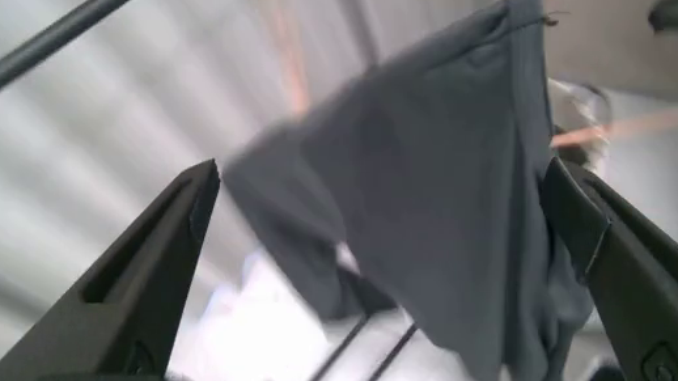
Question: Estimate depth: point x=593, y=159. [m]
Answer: 0.89 m.

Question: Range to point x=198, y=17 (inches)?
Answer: 46 in.

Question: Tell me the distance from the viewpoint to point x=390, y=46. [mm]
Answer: 1675 mm.

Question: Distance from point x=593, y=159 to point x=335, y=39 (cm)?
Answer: 95 cm.

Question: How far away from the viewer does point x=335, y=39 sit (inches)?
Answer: 59 in.

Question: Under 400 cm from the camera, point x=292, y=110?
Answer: Yep.

